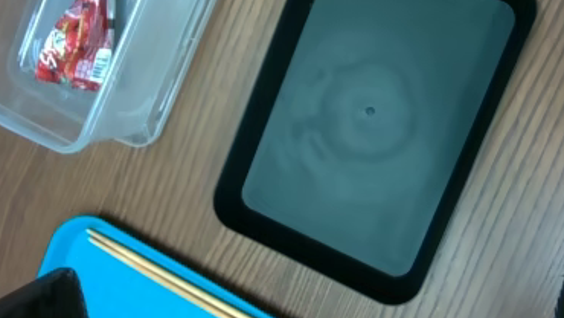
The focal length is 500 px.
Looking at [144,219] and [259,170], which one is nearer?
[259,170]

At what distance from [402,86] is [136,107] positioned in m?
0.233

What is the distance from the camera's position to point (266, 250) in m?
0.467

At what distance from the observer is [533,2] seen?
37.3 centimetres

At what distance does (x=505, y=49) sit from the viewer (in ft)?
1.258

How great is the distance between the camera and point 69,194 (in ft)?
1.728

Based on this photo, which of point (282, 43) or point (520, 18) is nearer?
point (520, 18)

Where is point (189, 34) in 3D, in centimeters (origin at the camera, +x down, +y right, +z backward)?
(-11.7, -8.5, -46.2)

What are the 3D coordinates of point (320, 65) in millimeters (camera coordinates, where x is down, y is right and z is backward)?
(-83, 35, -433)

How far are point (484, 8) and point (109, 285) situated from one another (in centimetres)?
43.9

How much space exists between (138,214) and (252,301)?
0.463 ft

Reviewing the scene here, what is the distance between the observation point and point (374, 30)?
1.363ft

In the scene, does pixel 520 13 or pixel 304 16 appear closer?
pixel 520 13

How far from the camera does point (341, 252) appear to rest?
0.443 metres

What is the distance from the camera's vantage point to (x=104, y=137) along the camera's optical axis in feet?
1.367

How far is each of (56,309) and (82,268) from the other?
471mm

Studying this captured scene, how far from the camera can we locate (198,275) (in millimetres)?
479

